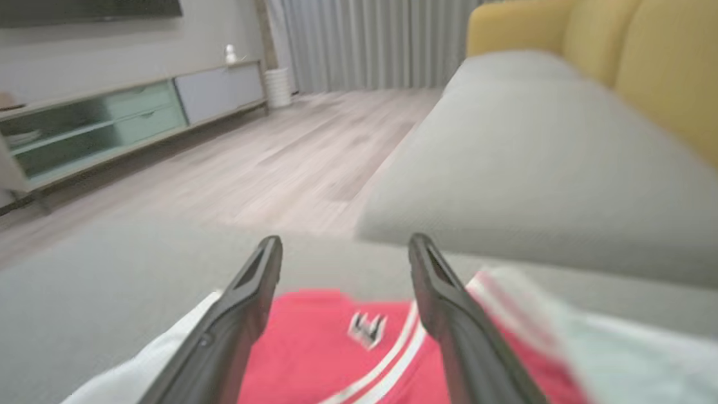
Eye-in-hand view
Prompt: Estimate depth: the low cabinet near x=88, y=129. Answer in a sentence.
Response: It's roughly 1.63m from the lens.

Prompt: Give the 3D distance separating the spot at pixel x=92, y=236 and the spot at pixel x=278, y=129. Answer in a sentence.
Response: They're about 2.10m apart.

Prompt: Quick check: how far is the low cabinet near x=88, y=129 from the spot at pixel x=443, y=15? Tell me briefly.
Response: Estimated: 3.02m.

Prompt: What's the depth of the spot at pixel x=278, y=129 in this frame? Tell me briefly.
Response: 2.46m.

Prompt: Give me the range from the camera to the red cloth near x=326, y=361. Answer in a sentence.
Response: It's roughly 0.21m from the lens.

